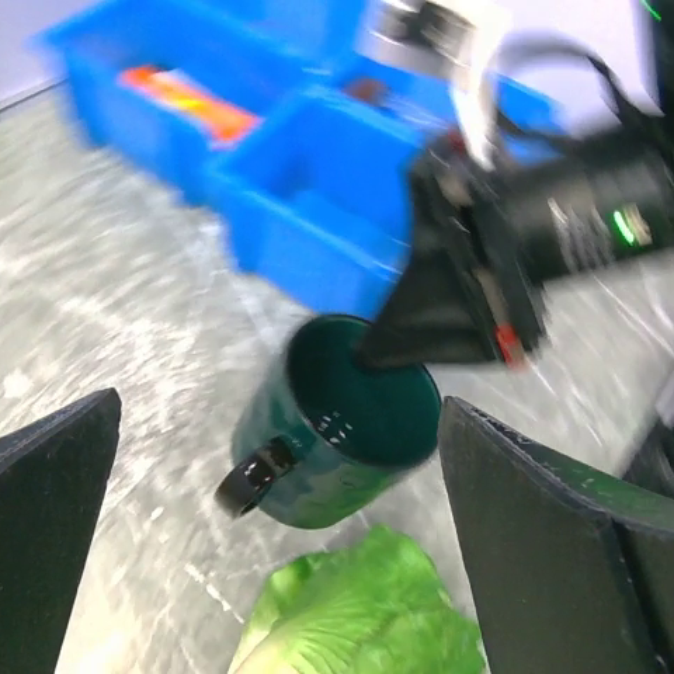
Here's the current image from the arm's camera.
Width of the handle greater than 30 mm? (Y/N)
N
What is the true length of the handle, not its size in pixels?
37 mm
